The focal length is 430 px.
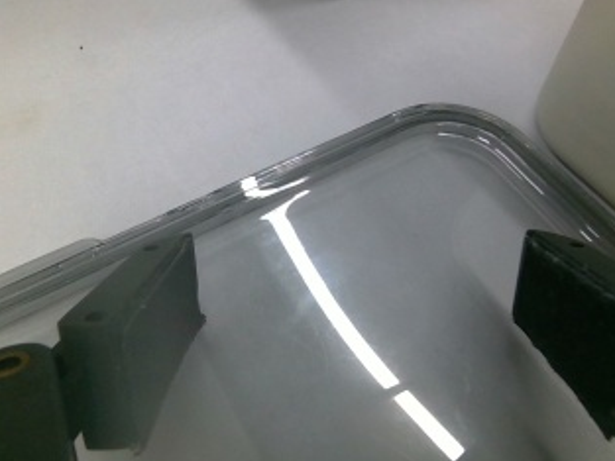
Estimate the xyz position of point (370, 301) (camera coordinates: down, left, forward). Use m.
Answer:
(0.018, -0.016, 0.108)

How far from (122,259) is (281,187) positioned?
0.048m

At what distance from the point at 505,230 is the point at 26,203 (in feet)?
0.457

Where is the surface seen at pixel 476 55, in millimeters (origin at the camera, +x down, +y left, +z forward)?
(-65, -62, 155)

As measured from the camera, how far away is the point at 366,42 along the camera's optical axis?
0.161m

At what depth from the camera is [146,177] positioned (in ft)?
0.431

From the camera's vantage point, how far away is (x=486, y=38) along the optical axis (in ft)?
0.526

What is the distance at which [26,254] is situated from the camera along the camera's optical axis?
0.119 metres

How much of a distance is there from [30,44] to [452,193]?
0.547ft

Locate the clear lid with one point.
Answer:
(346, 254)

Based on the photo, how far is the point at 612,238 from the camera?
0.371ft

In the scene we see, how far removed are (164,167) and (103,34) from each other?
7.6cm

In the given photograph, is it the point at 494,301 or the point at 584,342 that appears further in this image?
the point at 494,301

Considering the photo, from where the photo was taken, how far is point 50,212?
0.126 m

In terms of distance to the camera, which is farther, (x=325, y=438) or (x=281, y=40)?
(x=281, y=40)

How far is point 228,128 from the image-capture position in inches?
5.54

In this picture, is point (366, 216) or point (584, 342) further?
point (366, 216)

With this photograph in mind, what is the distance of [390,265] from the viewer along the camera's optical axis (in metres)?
0.113
